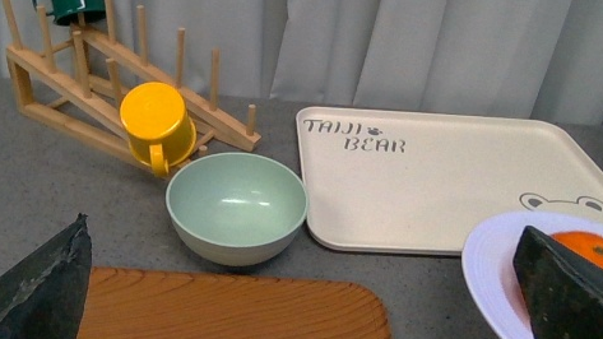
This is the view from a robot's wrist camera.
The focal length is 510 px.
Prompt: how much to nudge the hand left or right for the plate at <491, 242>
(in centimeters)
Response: 19.0 cm right

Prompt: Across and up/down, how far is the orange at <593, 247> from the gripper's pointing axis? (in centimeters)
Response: 26.5 cm right, 20.6 cm down

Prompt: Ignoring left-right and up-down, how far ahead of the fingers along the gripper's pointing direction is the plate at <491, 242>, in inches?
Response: 9.7 in

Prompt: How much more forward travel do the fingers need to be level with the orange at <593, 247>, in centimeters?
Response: 23.2 cm

